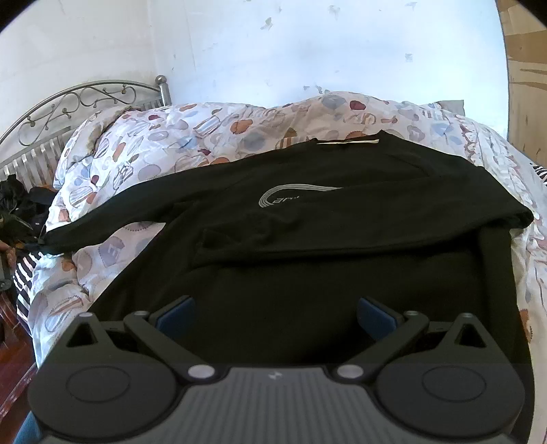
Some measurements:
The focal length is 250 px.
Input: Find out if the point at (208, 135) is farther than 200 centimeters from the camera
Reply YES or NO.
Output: NO.
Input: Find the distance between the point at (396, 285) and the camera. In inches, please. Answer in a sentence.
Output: The distance between the lens and the point at (396, 285) is 7.3 inches.
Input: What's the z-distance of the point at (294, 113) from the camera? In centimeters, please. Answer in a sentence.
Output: The point at (294, 113) sits 57.5 centimeters from the camera.
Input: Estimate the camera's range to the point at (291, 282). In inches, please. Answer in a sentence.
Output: The point at (291, 282) has a depth from the camera of 8.5 inches.
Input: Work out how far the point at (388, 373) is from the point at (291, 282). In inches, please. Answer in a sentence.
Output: The estimated distance from the point at (291, 282) to the point at (388, 373) is 6.5 inches.
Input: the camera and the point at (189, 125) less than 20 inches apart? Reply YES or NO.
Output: NO.
